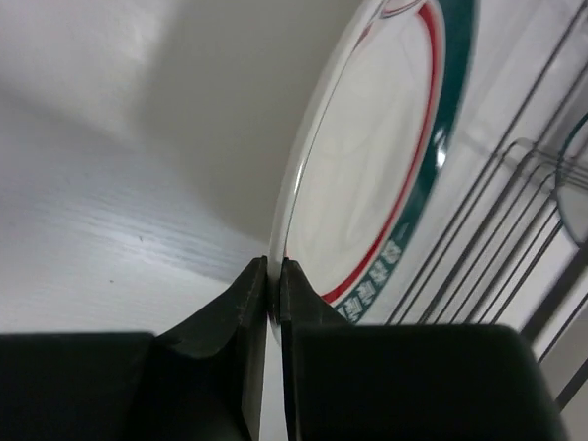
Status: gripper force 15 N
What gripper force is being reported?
The reported gripper force is 15 N.

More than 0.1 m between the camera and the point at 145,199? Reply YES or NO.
YES

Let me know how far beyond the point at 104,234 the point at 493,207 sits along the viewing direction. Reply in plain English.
About 0.181 m further away.

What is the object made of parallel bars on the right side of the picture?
A wire rack

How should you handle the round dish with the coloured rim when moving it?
Keep a firm but gentle hold on its rim and move it slowly so it doesn't slip or knock against the rack.

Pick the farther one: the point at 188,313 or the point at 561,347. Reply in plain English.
It's the point at 561,347.

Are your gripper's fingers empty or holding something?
They are holding something, with its rim between the fingers.

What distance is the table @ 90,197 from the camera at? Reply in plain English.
The camera is 0.158 m from the table @ 90,197.

